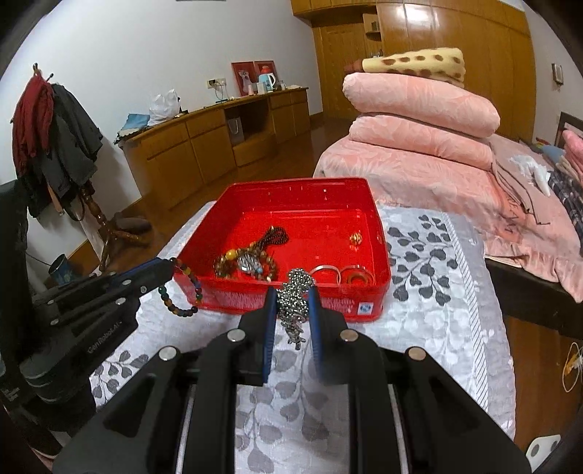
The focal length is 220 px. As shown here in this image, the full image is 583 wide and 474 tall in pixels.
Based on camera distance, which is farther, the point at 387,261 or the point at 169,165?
the point at 169,165

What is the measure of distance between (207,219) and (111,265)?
1430 millimetres

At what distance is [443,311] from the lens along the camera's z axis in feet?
0.71

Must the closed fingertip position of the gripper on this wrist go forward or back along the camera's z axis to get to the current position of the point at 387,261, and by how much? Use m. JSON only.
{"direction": "forward", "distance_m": 0.077}

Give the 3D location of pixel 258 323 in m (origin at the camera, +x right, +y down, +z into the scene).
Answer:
(-0.014, 0.034, 0.085)

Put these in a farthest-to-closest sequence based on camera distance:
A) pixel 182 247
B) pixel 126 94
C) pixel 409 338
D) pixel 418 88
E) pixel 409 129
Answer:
pixel 126 94 > pixel 409 129 > pixel 418 88 > pixel 182 247 > pixel 409 338

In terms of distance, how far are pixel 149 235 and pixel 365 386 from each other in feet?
5.54

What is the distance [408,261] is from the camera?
0.938 feet

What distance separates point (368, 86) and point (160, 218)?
1.62m

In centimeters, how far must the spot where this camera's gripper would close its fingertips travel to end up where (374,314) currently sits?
13.1

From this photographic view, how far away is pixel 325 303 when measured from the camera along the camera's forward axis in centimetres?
21.3

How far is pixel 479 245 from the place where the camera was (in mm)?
282

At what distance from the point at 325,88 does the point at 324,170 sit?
3.47 metres

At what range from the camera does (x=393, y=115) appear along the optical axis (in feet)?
2.33

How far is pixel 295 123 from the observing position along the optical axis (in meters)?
2.38

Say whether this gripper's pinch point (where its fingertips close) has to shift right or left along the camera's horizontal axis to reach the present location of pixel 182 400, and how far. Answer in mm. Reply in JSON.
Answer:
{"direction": "left", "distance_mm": 36}

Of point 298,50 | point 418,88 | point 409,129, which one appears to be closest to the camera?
point 418,88

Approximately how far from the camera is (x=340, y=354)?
0.07m

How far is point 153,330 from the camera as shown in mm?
244

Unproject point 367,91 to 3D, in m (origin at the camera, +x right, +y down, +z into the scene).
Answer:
(0.285, -0.567, 0.687)

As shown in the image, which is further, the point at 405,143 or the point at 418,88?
the point at 405,143

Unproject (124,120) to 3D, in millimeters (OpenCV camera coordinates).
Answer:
(-1344, -949, 1222)

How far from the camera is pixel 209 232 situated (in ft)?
1.07

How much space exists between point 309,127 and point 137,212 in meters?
2.24

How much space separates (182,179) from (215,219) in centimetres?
137.9

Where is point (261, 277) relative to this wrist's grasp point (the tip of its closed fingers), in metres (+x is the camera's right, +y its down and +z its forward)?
(-0.041, 0.012, 0.159)

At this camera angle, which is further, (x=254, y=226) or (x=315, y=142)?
(x=315, y=142)
